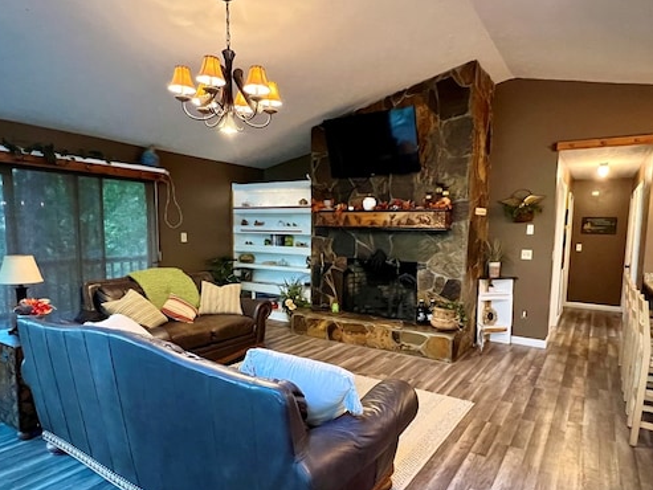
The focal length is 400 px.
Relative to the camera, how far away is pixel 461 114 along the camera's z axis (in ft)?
14.9

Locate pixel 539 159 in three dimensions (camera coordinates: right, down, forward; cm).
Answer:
(261, -103, 485)

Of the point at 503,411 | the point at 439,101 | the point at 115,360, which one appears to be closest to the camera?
the point at 115,360

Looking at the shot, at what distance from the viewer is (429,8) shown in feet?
11.0

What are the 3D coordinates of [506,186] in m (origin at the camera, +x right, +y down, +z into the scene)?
(2.31, -0.74, 5.09)

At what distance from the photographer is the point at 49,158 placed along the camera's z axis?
14.7 ft

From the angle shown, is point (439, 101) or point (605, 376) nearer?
point (605, 376)

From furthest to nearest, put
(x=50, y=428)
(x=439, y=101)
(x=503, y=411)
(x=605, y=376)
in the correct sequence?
(x=439, y=101)
(x=605, y=376)
(x=503, y=411)
(x=50, y=428)

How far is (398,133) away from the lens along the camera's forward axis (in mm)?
4819

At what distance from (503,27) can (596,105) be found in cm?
178

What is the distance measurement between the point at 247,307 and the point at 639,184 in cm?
551

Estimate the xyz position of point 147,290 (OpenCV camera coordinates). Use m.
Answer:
(-1.77, 0.47, 4.15)

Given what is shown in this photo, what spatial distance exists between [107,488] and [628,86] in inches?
230

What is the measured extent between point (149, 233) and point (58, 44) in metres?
2.74

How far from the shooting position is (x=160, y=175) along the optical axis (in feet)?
18.6

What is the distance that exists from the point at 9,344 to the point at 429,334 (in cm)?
362

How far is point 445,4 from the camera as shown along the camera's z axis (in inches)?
130

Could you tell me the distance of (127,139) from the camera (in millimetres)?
5335

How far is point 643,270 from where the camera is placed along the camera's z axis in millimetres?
4352

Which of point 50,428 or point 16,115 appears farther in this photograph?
point 16,115

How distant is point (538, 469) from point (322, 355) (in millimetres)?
2591

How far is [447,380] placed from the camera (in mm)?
3747

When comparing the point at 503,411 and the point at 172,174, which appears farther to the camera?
the point at 172,174
